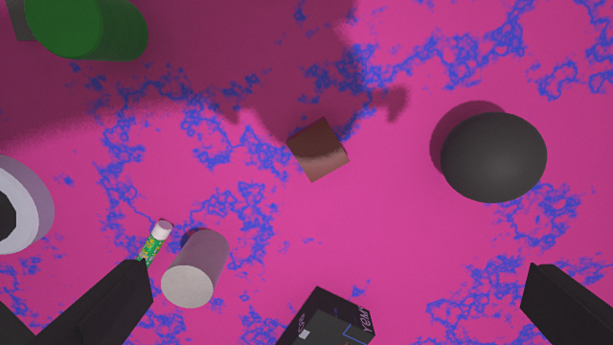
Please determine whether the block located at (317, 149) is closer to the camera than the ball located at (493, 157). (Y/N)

N

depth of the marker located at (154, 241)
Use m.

Maybe 0.266 metres.

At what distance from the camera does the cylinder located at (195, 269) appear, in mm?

228 millimetres, roughly.

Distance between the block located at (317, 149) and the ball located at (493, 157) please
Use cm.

About 11.9 centimetres, straight-line.

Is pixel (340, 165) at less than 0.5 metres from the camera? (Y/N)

Y

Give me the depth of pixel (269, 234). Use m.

I'd say 0.279 metres.

